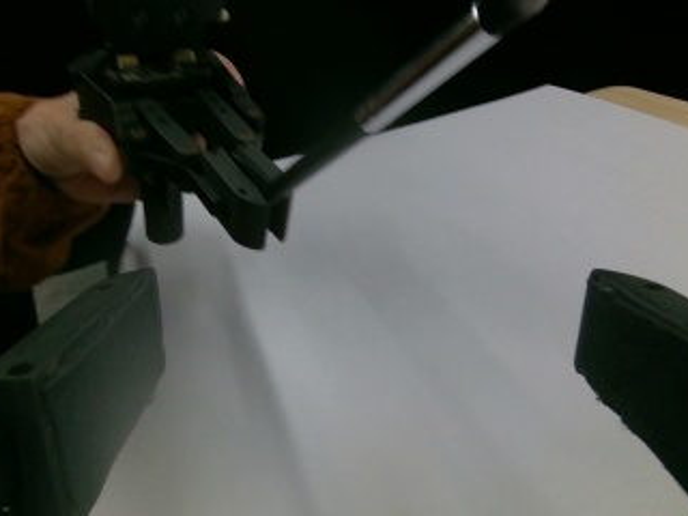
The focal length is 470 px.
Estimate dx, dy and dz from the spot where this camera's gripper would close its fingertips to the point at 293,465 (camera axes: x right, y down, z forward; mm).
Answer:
(-28, 89, 100)

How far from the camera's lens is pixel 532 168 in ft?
1.31

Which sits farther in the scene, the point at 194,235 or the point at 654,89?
the point at 654,89

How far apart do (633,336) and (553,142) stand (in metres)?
0.40

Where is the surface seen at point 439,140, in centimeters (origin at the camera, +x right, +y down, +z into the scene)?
(9.7, -11.9, 47.7)

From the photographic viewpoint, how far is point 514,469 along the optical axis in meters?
0.20

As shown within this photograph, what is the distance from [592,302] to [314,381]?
0.18m

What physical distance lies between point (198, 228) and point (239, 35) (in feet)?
1.43

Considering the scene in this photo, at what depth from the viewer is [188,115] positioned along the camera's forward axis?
8.87 inches

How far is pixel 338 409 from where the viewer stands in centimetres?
23.4

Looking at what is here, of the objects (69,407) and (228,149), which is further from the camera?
(228,149)

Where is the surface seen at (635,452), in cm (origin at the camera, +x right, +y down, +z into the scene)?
(12.0, 8.0, 19.6)

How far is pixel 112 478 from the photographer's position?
221 millimetres

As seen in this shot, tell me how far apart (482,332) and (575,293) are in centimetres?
6.3

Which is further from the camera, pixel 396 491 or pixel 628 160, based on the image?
pixel 628 160

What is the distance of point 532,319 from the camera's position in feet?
0.87

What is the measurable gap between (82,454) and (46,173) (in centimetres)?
24.6

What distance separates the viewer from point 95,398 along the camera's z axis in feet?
0.22

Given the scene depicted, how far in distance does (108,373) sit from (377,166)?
1.328 feet

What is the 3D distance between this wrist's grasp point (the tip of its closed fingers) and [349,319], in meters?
0.18

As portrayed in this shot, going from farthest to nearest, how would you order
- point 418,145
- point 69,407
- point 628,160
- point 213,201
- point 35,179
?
point 418,145
point 628,160
point 35,179
point 213,201
point 69,407

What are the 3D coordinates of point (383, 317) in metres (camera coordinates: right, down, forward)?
(0.024, 0.036, 0.284)

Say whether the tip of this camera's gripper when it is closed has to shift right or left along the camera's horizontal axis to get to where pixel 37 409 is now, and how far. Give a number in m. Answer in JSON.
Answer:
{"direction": "left", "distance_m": 0.042}

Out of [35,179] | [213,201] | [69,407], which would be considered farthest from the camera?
[35,179]

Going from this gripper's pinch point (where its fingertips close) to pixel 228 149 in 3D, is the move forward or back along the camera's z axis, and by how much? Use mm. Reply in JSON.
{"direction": "forward", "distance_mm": 95}

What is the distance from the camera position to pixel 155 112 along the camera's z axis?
0.653 feet

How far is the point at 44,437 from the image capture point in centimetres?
5.5
